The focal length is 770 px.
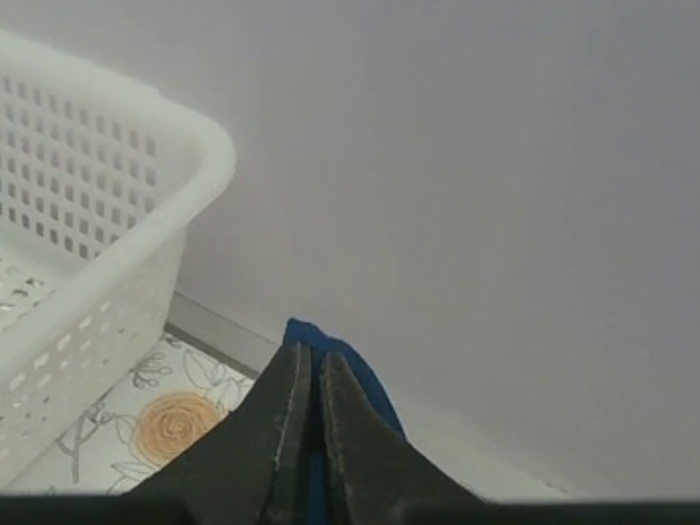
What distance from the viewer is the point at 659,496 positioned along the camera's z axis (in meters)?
0.307

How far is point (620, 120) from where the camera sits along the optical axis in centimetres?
23.0

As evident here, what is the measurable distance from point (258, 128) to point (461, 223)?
92mm

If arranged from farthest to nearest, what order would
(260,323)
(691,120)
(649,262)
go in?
(260,323) > (649,262) > (691,120)

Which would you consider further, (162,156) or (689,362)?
(162,156)

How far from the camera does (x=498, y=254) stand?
0.929 feet

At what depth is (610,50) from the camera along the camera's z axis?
0.721 ft

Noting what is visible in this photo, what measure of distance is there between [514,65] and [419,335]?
0.432 ft

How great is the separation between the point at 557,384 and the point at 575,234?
0.235 feet

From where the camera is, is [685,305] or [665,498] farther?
[665,498]

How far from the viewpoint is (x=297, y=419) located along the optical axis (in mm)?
103

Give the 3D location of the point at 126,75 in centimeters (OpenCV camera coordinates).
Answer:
(-9.9, -8.3, 33.9)

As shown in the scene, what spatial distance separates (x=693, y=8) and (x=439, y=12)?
7.4 cm

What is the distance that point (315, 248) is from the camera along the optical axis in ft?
1.105

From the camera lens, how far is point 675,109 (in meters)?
0.219

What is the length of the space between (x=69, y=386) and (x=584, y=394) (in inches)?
7.79

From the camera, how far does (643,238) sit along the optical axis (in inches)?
9.72

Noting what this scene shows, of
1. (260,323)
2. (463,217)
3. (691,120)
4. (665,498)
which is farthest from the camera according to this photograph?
(260,323)

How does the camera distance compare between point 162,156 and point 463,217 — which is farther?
point 162,156

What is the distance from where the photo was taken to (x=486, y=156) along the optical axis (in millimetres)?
262

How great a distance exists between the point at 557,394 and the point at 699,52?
0.147 meters

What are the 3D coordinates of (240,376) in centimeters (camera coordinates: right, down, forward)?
(-5.0, 5.2, 35.1)

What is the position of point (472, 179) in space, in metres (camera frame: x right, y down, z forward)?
(0.042, -0.029, 0.271)
